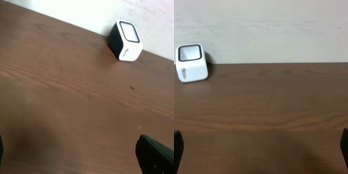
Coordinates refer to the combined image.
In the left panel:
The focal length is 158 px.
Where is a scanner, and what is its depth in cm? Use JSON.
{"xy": [125, 40], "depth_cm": 49.6}
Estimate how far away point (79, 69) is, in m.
0.419
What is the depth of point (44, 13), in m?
0.569
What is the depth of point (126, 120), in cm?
35.5
